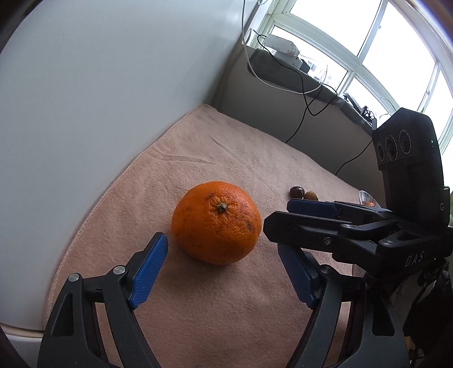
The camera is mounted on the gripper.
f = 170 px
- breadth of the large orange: 2.7 inches.
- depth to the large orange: 4.6 inches.
